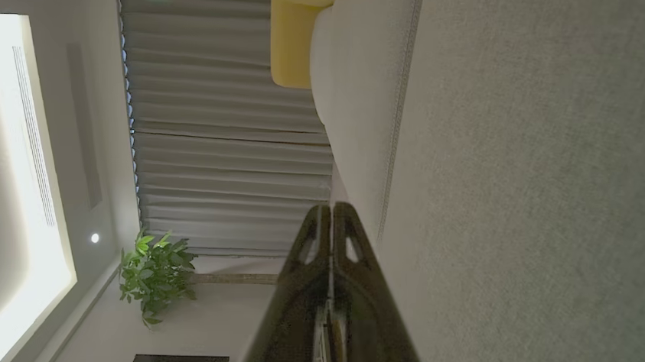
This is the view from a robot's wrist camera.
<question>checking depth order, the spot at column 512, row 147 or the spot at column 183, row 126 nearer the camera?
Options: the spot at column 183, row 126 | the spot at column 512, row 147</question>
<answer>the spot at column 512, row 147</answer>
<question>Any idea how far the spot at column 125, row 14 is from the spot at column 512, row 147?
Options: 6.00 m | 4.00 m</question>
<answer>4.00 m</answer>
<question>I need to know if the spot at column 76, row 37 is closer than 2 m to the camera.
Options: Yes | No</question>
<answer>No</answer>
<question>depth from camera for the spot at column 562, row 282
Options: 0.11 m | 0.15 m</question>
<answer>0.15 m</answer>
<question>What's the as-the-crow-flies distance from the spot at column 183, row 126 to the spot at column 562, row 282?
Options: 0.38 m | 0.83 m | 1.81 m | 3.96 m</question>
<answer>3.96 m</answer>
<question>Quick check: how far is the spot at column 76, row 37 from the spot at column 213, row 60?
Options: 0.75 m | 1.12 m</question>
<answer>1.12 m</answer>
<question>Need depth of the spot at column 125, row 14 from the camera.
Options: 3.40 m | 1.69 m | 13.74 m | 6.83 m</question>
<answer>3.40 m</answer>
